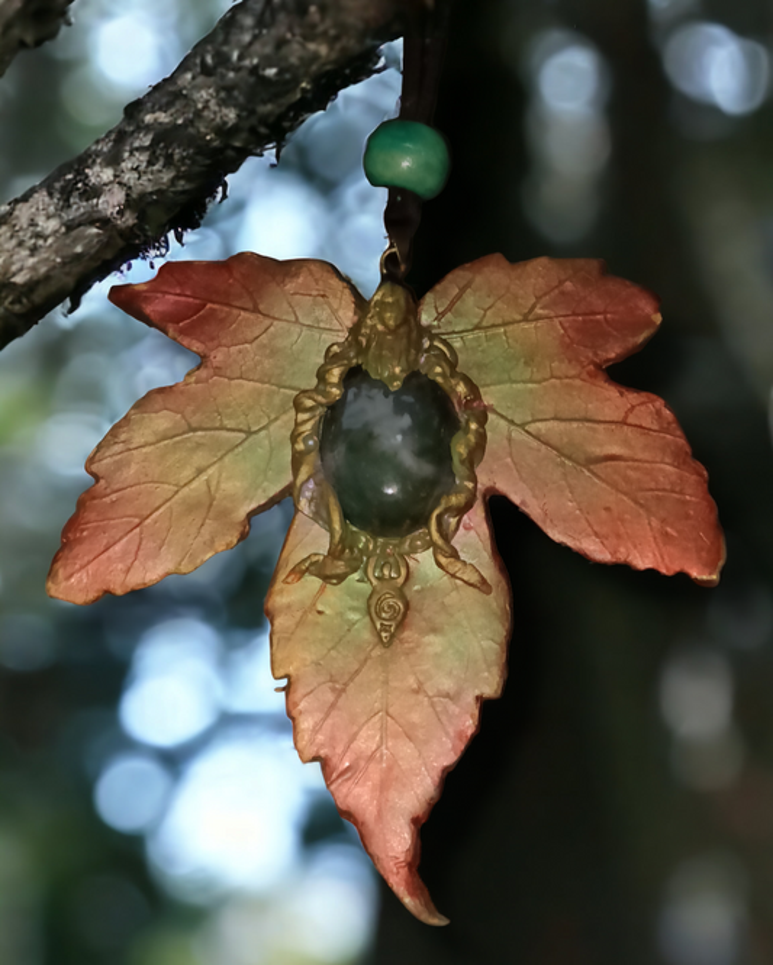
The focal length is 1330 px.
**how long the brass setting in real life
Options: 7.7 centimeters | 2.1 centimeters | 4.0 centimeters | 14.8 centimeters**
4.0 centimeters

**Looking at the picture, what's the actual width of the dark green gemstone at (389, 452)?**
1.4 centimeters

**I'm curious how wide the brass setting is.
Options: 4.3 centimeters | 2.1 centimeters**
2.1 centimeters

